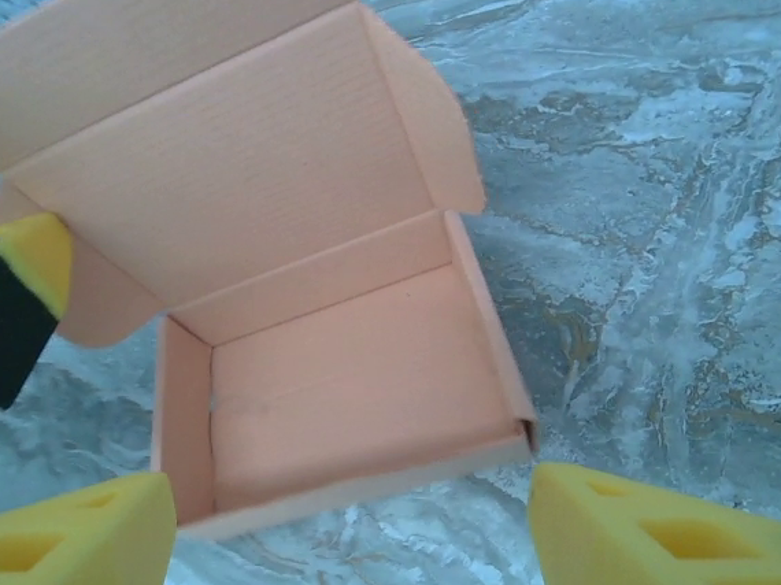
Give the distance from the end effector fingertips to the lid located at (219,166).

The fingertips are 14.4 centimetres from the lid located at (219,166).

